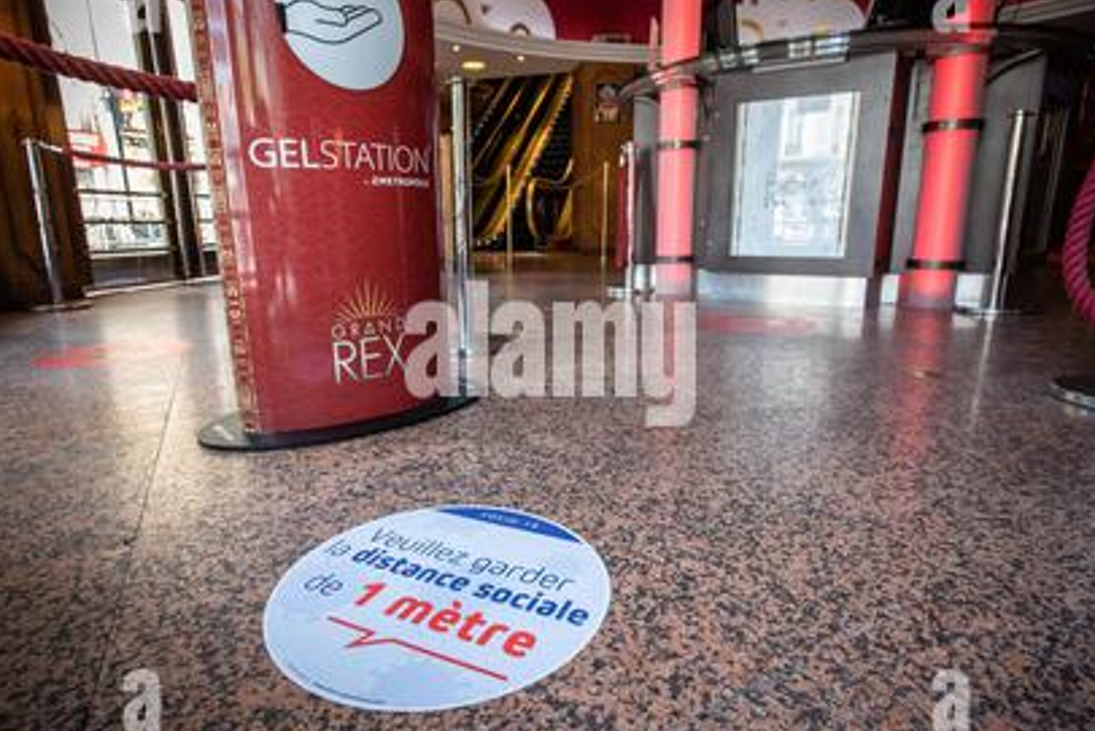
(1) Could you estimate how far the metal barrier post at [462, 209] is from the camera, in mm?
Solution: 2443 mm.
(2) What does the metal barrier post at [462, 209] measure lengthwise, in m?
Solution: 0.920 m.
